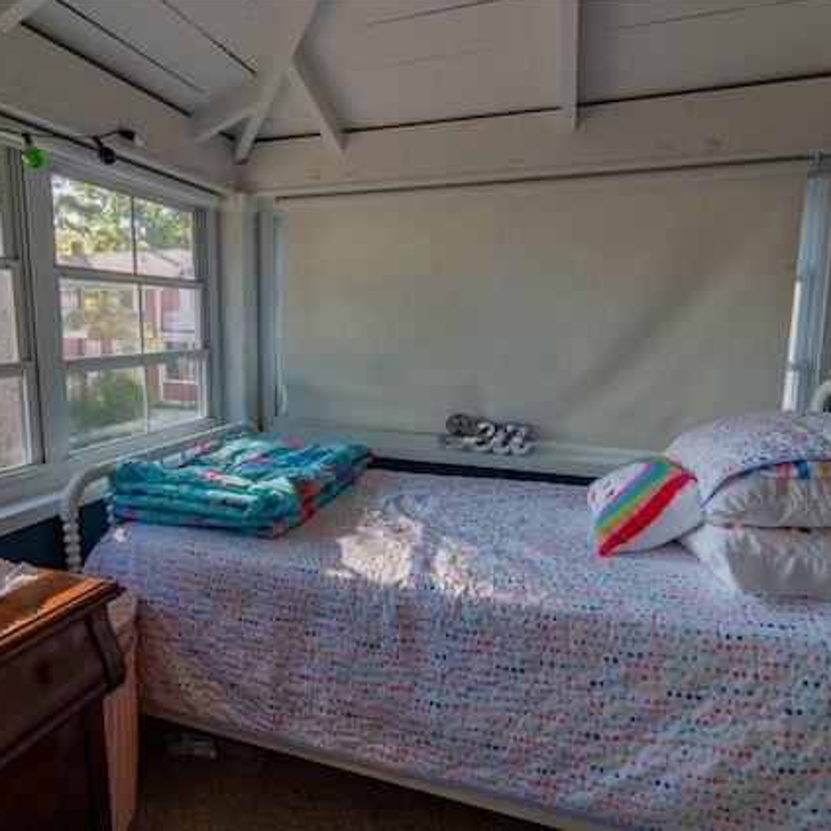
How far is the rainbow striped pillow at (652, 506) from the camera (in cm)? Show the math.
Edge pixels: (591, 521), (698, 486)
Real size ≈ 28.2 cm
Size in the image = √((698 - 591)² + (521 - 486)²) = 113 px
Focal length ≈ 590 px
Depth = focal length × real size / size in the image = 590 × 28.2 / 113 = 147.2 cm
